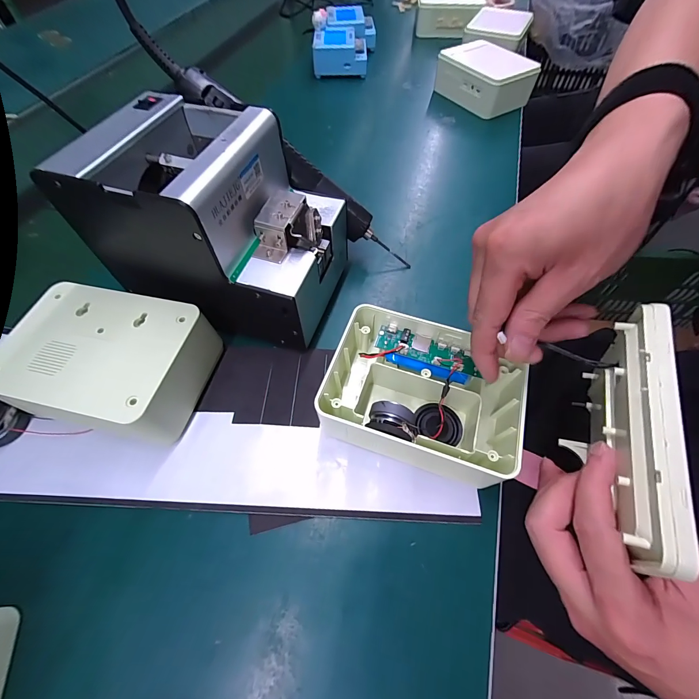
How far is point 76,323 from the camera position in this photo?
0.861 ft

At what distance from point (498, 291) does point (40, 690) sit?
1.165 ft

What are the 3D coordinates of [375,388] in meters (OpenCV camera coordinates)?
(0.022, 0.034, 0.291)

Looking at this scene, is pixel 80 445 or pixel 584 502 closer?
pixel 584 502

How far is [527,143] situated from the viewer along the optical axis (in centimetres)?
79.2

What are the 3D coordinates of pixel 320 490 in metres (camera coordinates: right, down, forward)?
(-0.022, 0.105, 0.247)

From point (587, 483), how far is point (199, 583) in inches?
9.72

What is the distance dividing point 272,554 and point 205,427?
0.110 metres

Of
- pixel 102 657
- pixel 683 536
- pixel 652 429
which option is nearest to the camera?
pixel 683 536

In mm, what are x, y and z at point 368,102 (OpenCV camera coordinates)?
(37, -487, 656)

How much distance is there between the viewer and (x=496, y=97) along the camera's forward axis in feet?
1.722

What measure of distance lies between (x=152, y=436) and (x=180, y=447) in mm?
22

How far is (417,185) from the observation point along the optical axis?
0.449m

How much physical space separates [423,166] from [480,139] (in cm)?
13.6

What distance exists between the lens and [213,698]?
193 mm

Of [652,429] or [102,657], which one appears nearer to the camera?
[652,429]

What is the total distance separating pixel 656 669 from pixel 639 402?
12.3cm

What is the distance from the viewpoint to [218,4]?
94.9 centimetres

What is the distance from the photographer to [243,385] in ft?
0.960

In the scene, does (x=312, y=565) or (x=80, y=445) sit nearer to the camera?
(x=312, y=565)

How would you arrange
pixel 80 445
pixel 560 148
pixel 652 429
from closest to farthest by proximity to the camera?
1. pixel 652 429
2. pixel 80 445
3. pixel 560 148

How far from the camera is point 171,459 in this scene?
0.260 m

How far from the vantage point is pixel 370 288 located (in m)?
0.355
